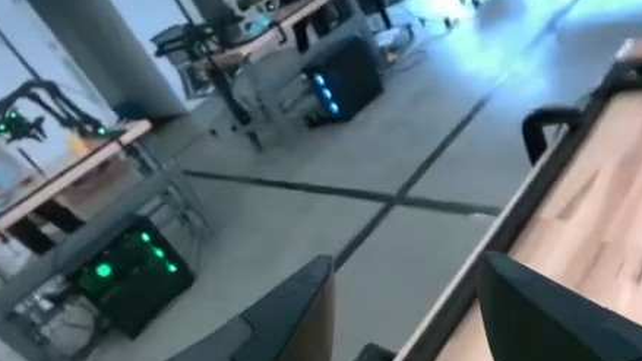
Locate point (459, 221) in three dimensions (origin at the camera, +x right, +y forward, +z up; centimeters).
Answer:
(59.9, 199.4, -17.6)

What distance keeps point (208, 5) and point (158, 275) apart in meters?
2.089

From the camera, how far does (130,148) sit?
2.821 metres

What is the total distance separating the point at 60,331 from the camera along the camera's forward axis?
2.700m

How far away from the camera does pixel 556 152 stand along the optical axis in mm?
650

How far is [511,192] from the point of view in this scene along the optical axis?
1.980m

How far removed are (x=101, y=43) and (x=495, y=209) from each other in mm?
5027

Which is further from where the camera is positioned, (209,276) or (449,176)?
(209,276)

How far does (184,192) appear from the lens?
3028mm

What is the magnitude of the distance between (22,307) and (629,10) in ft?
12.764

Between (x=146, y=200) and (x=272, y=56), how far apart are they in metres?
1.506

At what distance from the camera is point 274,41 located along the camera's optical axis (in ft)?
11.172

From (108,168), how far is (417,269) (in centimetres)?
204.4

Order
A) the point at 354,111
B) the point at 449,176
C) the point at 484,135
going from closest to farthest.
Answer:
the point at 449,176, the point at 484,135, the point at 354,111

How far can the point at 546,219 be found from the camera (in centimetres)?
57.1

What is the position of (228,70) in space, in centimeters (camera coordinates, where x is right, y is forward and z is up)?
(-67.7, 361.4, 81.4)

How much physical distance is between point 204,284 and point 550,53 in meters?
2.511

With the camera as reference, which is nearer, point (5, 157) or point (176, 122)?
point (5, 157)

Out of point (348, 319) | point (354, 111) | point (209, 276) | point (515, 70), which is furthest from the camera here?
point (354, 111)

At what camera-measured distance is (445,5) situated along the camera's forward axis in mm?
4877

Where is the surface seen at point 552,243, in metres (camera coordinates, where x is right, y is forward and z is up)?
(0.272, 0.534, -0.074)

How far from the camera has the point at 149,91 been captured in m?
5.719

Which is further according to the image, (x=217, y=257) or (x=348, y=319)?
(x=217, y=257)
